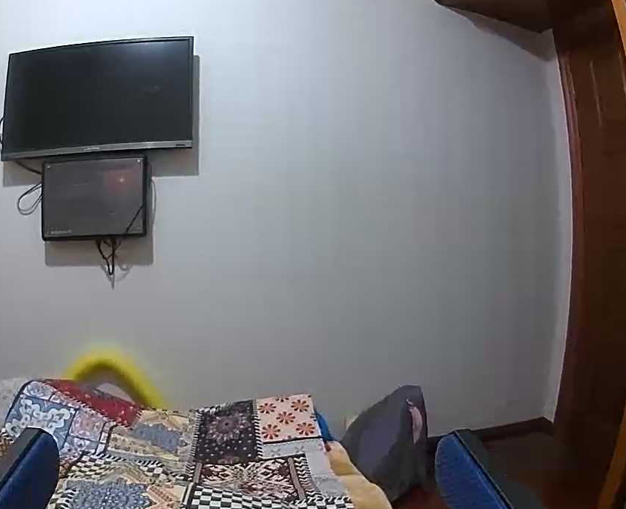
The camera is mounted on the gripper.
Given point <33, 321> and point <372, 380>, return the one closer to the camera. Use a full sentence.
Comparing point <33, 321> and point <372, 380>, the smaller distance from the camera belongs to point <33, 321>.

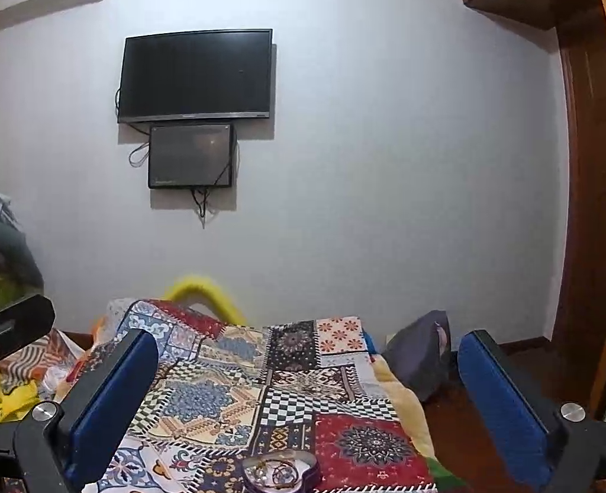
Given point <69, 329> and point <99, 375>, return the one closer to the camera. Use a full sentence.
Comparing point <69, 329> and point <99, 375>, the smaller distance from the camera belongs to point <99, 375>.

